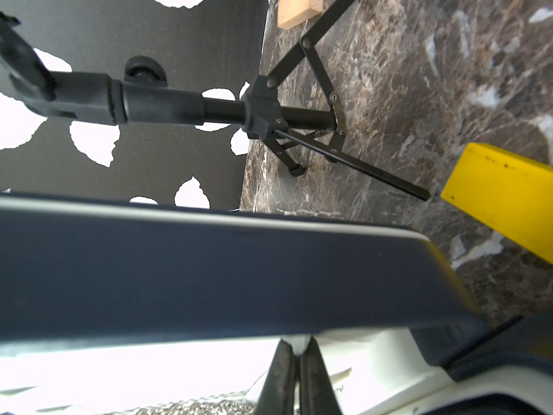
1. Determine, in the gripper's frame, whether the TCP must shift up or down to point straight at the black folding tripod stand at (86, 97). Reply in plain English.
It's up in the gripper's frame.
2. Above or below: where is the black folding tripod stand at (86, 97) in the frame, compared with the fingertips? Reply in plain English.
In the frame, the black folding tripod stand at (86, 97) is above the fingertips.
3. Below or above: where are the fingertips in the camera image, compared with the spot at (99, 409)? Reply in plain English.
In the camera image, the fingertips are above the spot at (99, 409).
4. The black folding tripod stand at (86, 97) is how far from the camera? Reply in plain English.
10.8cm, roughly.
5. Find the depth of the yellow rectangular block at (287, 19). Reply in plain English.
Maybe 25.3cm.
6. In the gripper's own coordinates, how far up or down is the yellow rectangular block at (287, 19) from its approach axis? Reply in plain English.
Target offset 15.1cm up.
